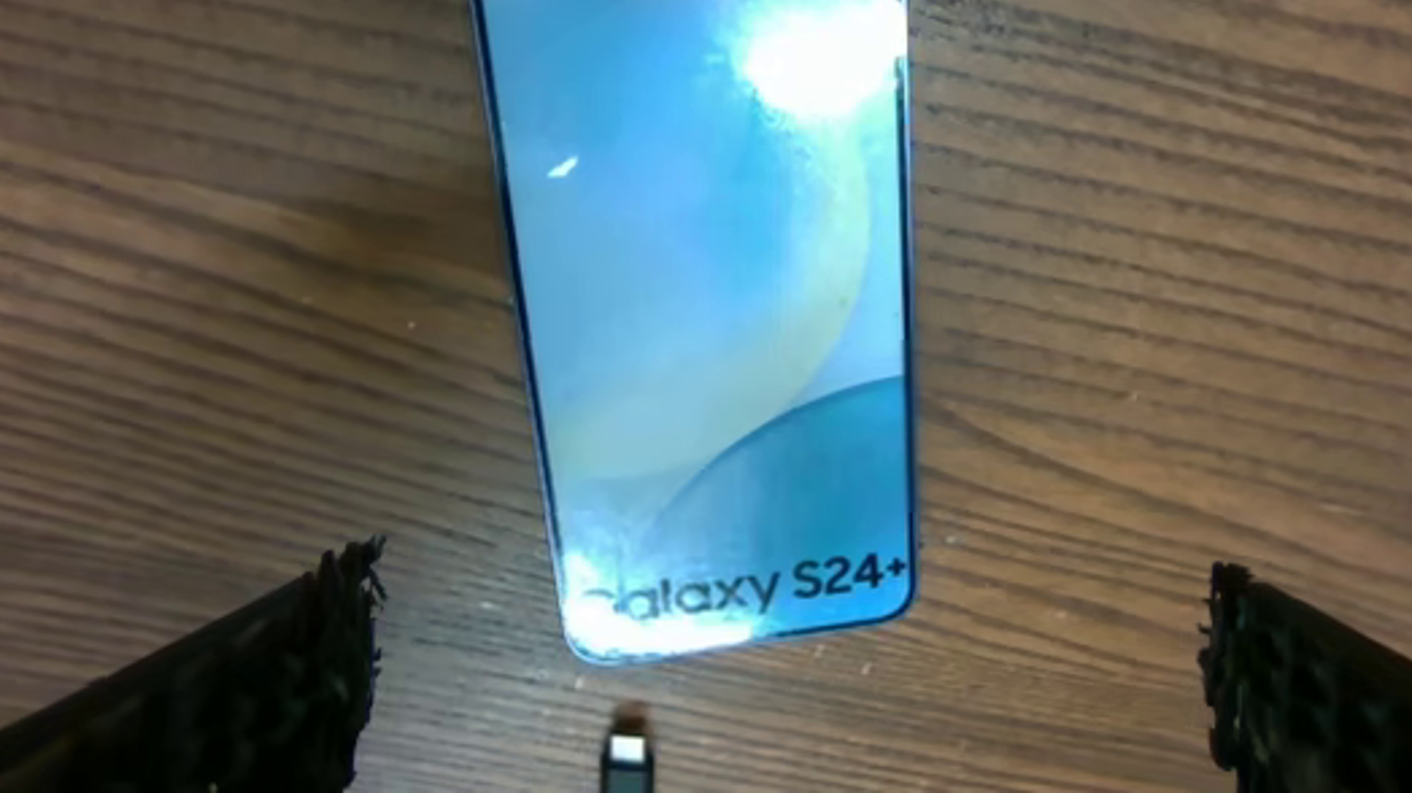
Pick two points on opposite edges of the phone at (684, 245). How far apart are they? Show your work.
Actual size ≈ 7.5 cm
Edges: (508, 253), (910, 235)
Apparent size = √((910 − 508)² + (253 − 235)²) = 402 px
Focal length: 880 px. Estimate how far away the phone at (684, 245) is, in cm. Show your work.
Depth = focal length × actual size / apparent size = 880 × 7.5 / 402 = 16.4 cm
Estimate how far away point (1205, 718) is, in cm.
22.6
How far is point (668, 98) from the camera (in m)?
0.16
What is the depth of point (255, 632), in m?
0.08
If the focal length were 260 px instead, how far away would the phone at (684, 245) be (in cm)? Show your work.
Depth = focal length × actual size / apparent size = 260 × 7.5 / 402 = 4.9 cm
